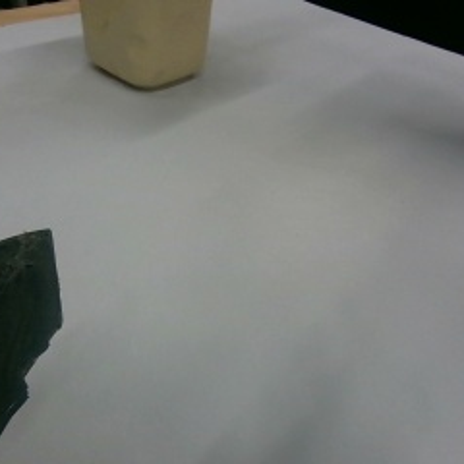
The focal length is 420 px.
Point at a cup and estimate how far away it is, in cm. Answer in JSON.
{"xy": [145, 45], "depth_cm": 30.7}
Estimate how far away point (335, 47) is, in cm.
47.4
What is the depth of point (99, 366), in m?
0.165
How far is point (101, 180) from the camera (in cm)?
24.8
